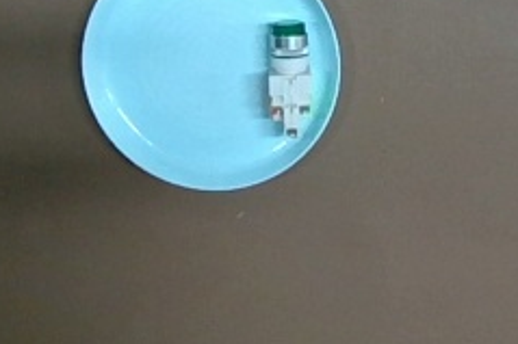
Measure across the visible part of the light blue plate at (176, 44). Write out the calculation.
True span ~ 18.4 cm
Edge pixels: (83, 63), (339, 63)
Apparent span = 339 - 83 = 256 px
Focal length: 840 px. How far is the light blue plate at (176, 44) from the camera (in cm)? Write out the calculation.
Depth = focal length * true span / apparent span = 840 * 18.4 / 256 = 60.4 cm
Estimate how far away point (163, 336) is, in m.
0.666
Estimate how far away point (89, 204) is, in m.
0.640
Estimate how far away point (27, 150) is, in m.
0.631
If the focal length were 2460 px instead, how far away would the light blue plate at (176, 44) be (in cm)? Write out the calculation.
Depth = focal length * true span / apparent span = 2460 * 18.4 / 256 = 176.8 cm
